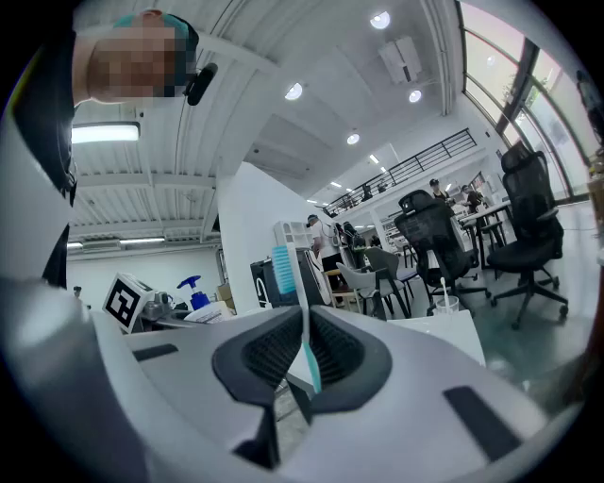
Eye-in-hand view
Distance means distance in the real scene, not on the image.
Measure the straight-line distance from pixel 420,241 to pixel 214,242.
Approx. 4.76 m.
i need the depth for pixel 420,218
Approx. 0.97 m.
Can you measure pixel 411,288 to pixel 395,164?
Approx. 5.78 m.
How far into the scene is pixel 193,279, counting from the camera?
Approx. 0.20 m.
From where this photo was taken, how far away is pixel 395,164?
Approx. 5.32 m.
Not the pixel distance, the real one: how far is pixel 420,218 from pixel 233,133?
Approx. 2.10 m.
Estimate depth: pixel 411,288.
Approx. 1.88 m.
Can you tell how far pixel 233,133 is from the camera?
Approx. 1.33 m.
